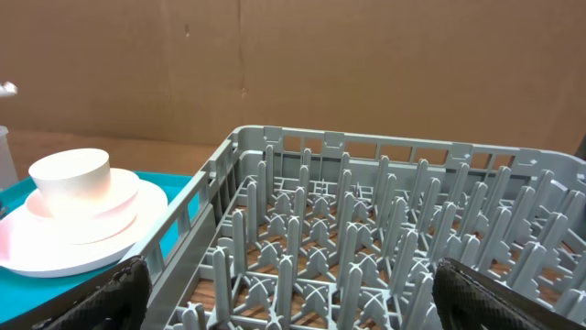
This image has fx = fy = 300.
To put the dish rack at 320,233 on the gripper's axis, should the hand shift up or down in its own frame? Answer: down
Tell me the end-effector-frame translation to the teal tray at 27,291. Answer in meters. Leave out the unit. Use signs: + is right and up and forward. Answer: [-0.260, -0.165, +0.139]
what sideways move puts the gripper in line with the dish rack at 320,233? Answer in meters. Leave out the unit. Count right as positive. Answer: +0.036
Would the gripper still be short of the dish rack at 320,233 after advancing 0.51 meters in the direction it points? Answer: no
